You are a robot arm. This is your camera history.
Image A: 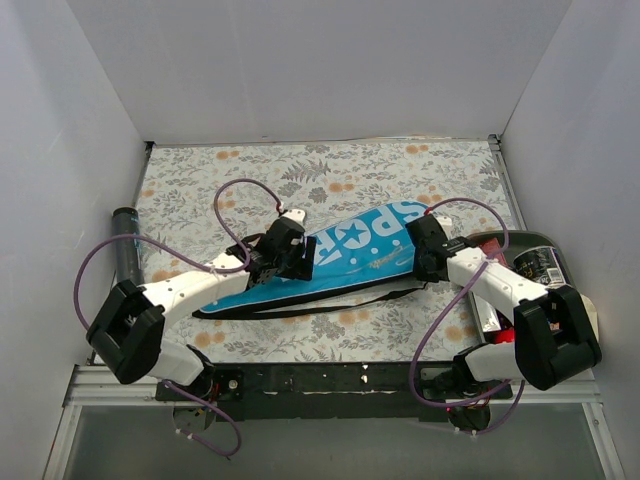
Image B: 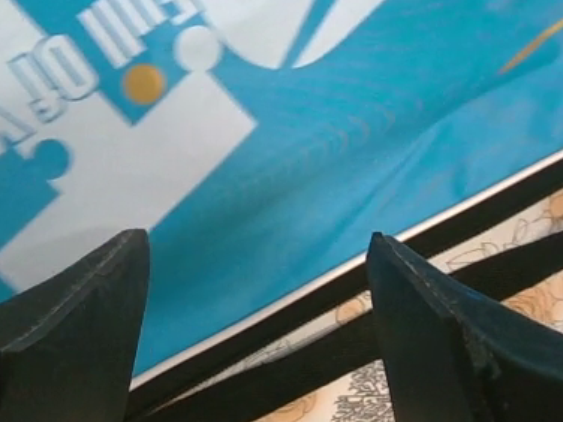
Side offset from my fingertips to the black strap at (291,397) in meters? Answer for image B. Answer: I need to move sideways to line up with the black strap at (291,397), and the move is 0.012 m to the right.
